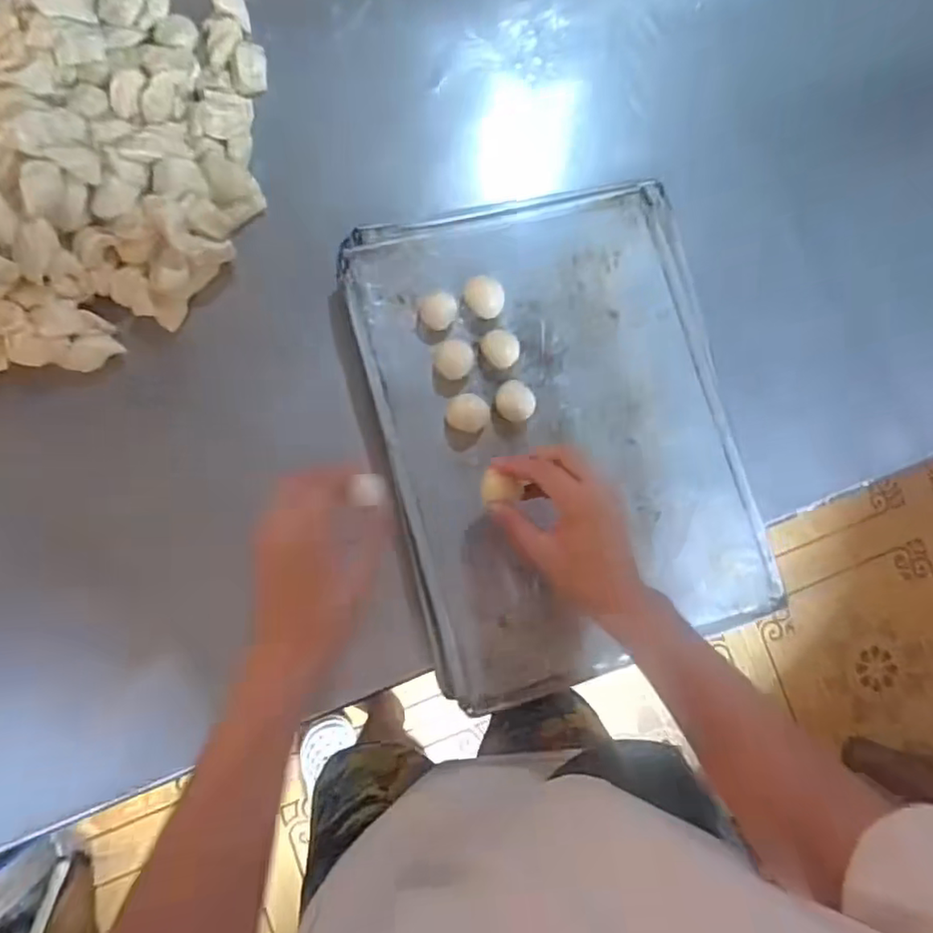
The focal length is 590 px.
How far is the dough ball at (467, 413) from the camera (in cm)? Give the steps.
Endpoints: (445, 414), (491, 414)
Actual span ≈ 4.4 cm
Span in pixels = 491 − 445 = 46 px
Distance from the camera = focal length × actual span / span in pixels = 590 × 4.4 / 46 = 56.4 cm
